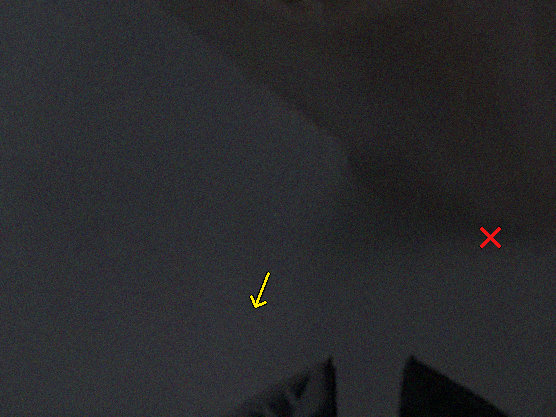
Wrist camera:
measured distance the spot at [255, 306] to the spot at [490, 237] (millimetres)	67
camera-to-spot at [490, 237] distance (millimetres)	228
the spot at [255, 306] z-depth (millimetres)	246
